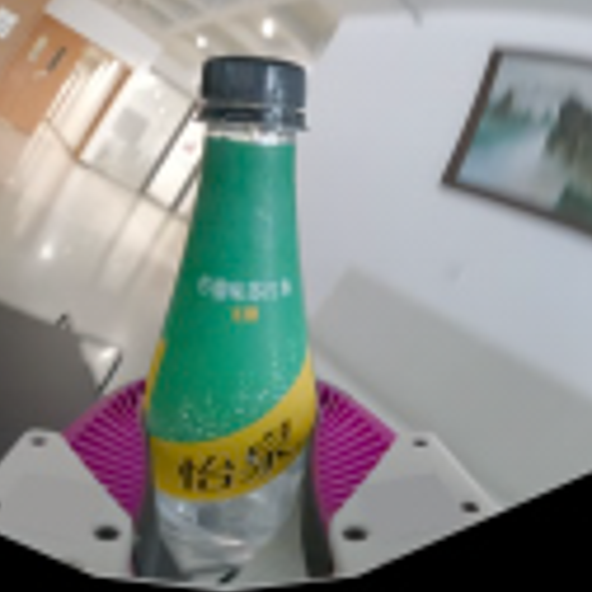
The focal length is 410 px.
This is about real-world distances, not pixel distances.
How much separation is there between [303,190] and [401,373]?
69.05 inches

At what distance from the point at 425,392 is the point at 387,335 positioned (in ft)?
1.140

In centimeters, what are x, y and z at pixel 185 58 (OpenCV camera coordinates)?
(-197.3, -440.9, 657.1)

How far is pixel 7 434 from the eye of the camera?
0.313 meters

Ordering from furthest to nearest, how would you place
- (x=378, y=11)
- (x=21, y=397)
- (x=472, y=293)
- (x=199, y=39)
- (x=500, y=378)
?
(x=199, y=39)
(x=378, y=11)
(x=472, y=293)
(x=500, y=378)
(x=21, y=397)

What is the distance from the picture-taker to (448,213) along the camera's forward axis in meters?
2.189

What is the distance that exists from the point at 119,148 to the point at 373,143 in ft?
18.766

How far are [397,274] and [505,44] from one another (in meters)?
1.758

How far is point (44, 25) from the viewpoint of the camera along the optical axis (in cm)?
491.1

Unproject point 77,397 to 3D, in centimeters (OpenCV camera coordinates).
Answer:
(-26.7, 13.9, 45.8)

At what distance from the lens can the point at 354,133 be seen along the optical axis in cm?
286.6

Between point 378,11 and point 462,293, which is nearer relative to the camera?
point 462,293

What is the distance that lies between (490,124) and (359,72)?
4.660 feet

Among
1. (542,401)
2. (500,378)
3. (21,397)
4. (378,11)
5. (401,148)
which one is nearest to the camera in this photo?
(21,397)

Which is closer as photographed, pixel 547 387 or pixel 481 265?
pixel 547 387

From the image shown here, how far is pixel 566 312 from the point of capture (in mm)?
1603

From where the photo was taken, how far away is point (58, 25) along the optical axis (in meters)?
5.077

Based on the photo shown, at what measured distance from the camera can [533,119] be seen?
1907 millimetres

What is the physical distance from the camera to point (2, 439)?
0.304 metres

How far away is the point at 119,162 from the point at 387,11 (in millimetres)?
5651

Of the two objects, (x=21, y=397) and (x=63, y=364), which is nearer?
(x=21, y=397)

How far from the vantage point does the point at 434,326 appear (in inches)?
70.52

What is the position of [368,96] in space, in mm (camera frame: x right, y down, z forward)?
(614, -1502, 2887)
